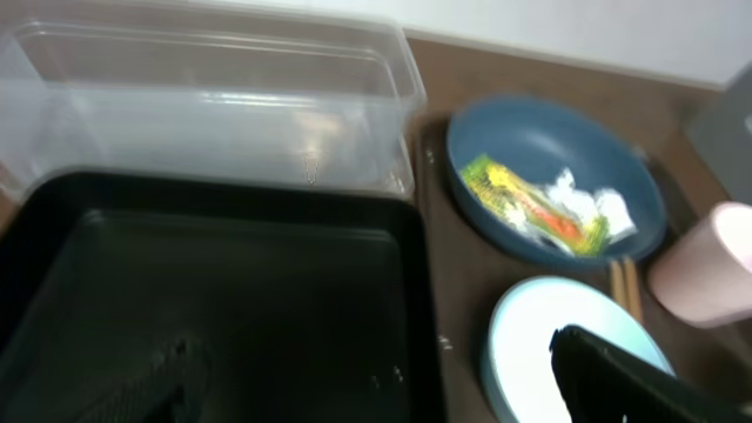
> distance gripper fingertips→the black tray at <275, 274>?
Roughly 0.206 m.
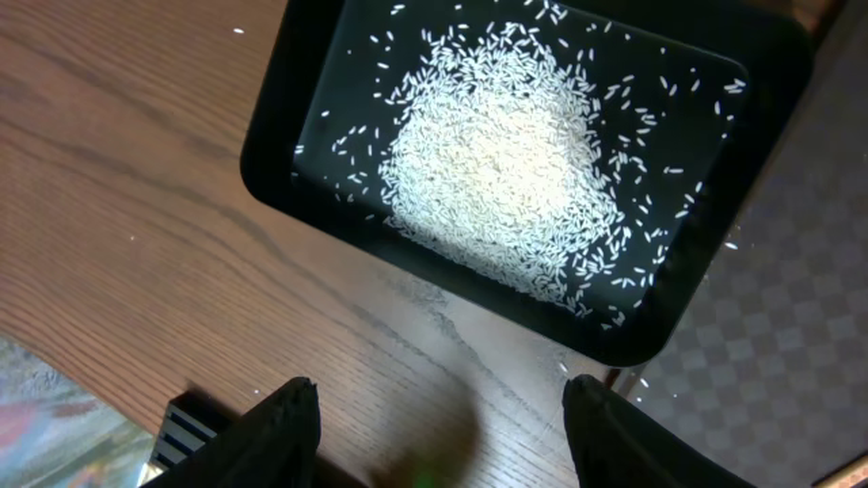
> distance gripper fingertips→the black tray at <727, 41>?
Roughly 0.246 m.
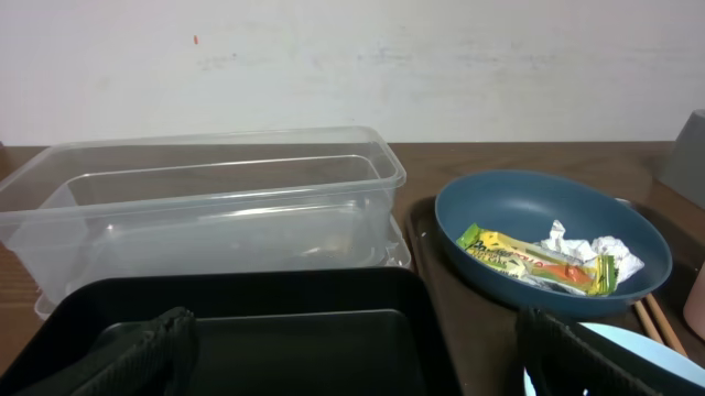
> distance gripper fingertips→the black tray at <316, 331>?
Roughly 0.206 m.
